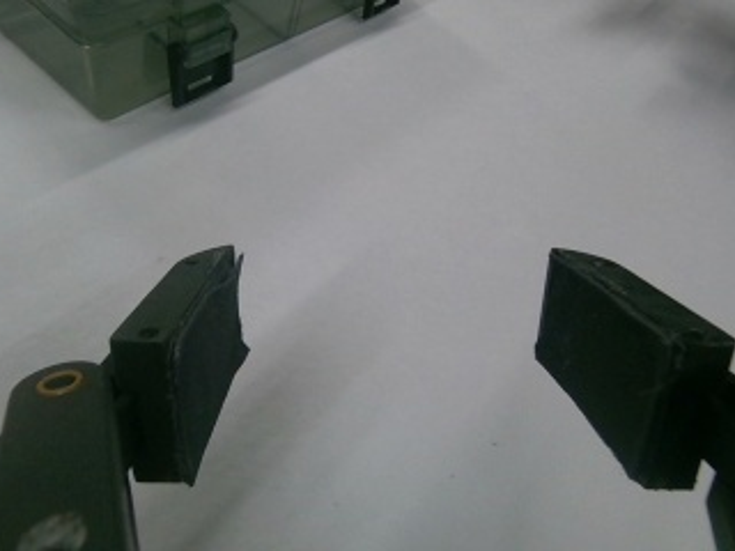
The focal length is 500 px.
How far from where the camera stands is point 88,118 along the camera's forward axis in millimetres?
168

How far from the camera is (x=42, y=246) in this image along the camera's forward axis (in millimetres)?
140

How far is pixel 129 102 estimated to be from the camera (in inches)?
6.74

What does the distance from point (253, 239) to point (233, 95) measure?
0.070 m

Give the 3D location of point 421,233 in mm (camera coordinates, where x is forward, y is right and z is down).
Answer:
(189, 20, -16)

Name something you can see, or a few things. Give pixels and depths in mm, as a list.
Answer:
- box (141,47): 156 mm

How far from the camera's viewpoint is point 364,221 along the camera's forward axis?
18.3 centimetres

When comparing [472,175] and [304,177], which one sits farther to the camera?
[472,175]

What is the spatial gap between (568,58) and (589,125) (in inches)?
2.29

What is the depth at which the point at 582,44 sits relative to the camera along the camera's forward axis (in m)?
0.310

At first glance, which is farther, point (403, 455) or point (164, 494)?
point (403, 455)

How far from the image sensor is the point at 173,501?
0.387 feet

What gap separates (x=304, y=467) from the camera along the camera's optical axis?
0.132m

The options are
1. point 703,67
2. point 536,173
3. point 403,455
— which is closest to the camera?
point 403,455

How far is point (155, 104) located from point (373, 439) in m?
0.142

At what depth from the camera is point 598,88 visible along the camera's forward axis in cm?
28.8

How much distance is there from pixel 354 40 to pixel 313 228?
0.389 feet

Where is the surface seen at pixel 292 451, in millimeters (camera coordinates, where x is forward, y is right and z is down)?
(133, -20, 47)
